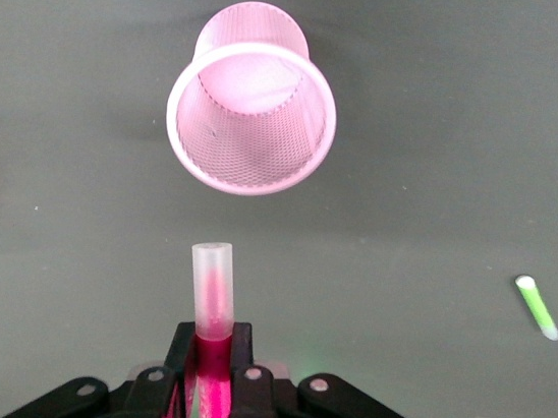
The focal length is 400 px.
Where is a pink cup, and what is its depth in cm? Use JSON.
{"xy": [252, 117], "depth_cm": 30.4}
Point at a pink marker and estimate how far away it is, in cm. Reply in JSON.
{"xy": [211, 257], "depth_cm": 15.5}
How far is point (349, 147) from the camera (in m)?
0.330
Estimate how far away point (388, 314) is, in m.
0.479
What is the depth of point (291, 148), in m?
0.248
